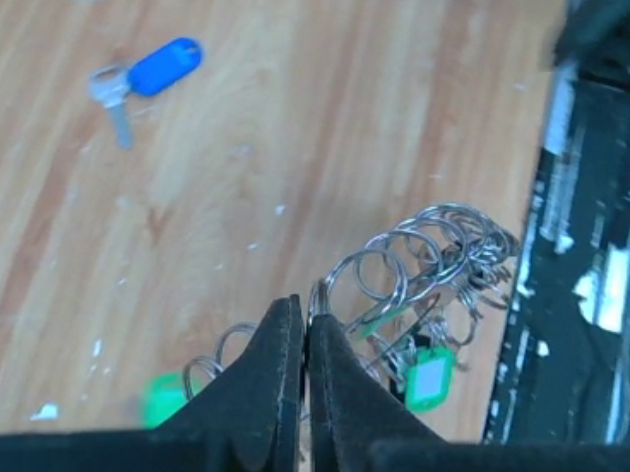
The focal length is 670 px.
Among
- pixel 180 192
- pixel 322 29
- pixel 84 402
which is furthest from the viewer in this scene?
pixel 322 29

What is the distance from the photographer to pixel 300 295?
1.215ft

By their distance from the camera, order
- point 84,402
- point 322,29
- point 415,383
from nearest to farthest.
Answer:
point 415,383
point 84,402
point 322,29

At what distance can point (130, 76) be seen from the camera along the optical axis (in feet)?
1.293

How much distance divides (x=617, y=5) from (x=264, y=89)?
0.954 feet

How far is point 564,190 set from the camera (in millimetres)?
392

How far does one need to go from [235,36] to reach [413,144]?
128 mm

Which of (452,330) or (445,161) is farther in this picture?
(445,161)

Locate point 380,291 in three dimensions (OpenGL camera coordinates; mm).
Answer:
(37, -31, -373)

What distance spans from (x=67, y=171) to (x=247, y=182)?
10.4 cm

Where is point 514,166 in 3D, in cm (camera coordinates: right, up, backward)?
(11.7, 4.1, -39.5)

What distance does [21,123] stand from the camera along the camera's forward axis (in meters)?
0.391

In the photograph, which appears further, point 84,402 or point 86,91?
point 86,91

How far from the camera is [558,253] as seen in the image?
38.2 cm

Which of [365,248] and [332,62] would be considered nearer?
[365,248]

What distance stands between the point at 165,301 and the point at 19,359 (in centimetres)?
8.3

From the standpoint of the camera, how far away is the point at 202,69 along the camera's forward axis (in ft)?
1.324

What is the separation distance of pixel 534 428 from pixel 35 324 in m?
0.276

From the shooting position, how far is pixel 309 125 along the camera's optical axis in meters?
0.397

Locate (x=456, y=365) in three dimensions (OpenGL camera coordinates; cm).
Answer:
(7.6, -7.0, -36.2)

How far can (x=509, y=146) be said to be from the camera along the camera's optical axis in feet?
1.305

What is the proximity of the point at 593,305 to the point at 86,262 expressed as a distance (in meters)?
0.284

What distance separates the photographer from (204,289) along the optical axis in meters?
0.370
